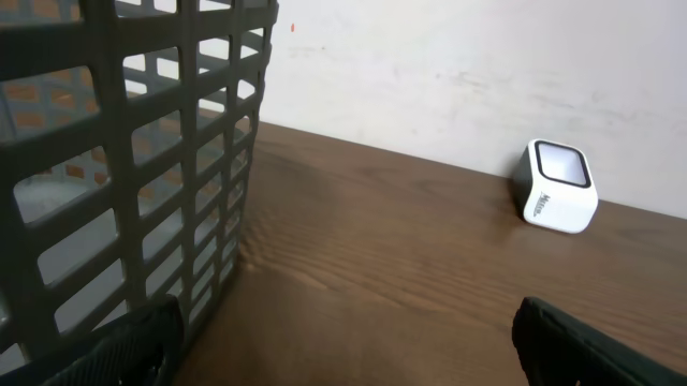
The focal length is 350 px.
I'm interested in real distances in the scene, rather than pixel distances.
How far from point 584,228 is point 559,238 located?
6.6 centimetres

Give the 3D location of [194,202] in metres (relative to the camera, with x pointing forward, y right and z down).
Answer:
(0.168, -0.073, 0.004)

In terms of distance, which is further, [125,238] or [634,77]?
[634,77]

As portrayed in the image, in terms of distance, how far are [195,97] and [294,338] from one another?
0.660 feet

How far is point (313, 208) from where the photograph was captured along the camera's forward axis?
1.368ft

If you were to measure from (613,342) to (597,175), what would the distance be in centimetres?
65.0

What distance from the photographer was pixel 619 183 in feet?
1.95

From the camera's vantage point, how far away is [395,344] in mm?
281

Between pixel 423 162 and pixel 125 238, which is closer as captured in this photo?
pixel 125 238

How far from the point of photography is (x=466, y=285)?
0.35 metres

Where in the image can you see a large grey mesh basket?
[128,161]

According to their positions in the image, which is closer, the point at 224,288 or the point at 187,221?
the point at 187,221

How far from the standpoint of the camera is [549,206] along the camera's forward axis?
0.46 m

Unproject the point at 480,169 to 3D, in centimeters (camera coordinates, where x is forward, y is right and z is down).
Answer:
(61.7, 23.7, -4.1)

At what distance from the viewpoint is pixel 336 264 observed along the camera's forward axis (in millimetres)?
345

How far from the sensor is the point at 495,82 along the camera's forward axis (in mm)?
542

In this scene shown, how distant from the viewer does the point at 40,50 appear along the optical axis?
0.07 meters

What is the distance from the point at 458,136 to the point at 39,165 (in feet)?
1.91
